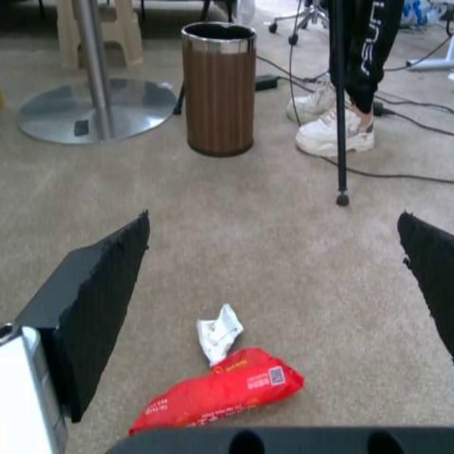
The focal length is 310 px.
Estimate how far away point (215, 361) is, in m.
0.478
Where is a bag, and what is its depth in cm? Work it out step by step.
Pixel: (224, 390)
Edge pixels: (140, 413), (290, 365)
Apparent size = sqrt((290 - 140)^2 + (413 - 365)^2) = 157 px
Physical size: about 21.8 cm
Depth = focal length * physical size / apparent size = 310 * 21.8 / 157 = 43.0 cm
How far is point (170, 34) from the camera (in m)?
2.153
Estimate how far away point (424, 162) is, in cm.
100.7
